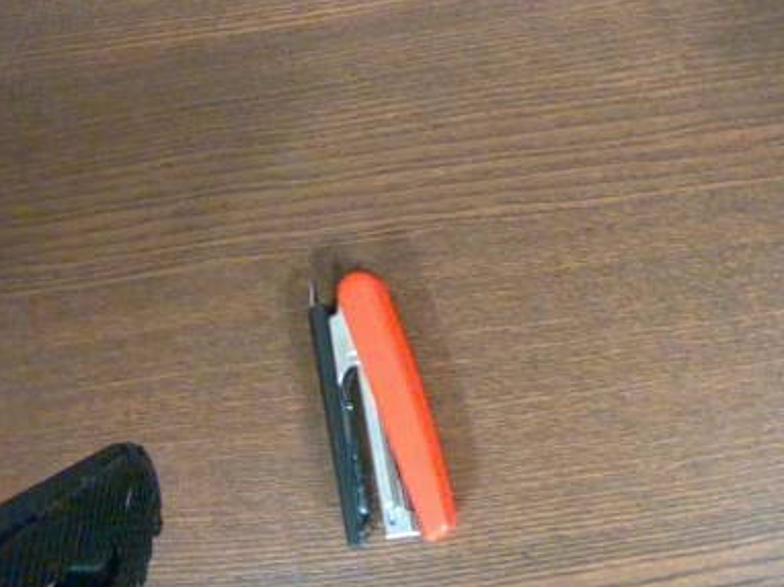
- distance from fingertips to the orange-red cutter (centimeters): 16.7
